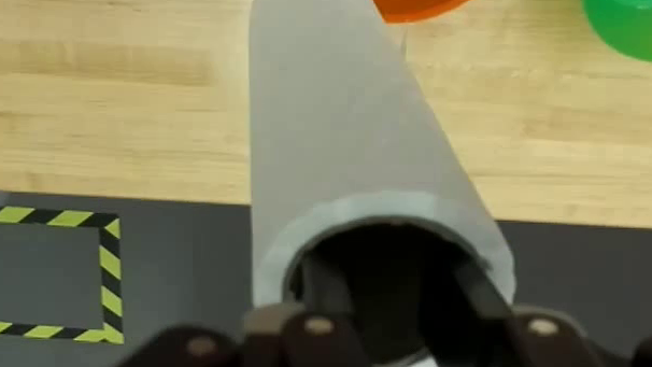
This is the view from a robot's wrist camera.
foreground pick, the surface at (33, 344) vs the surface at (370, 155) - The surface at (370, 155)
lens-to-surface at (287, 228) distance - 0.16 m
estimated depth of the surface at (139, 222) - 1.86 m
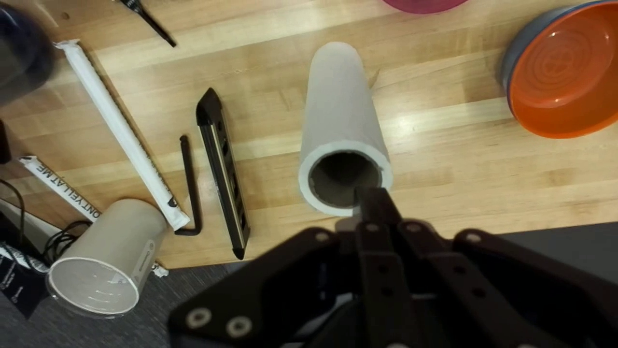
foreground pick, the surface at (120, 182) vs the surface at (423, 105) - The surface at (423, 105)
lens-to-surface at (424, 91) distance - 0.38 m
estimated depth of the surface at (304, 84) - 0.38 m
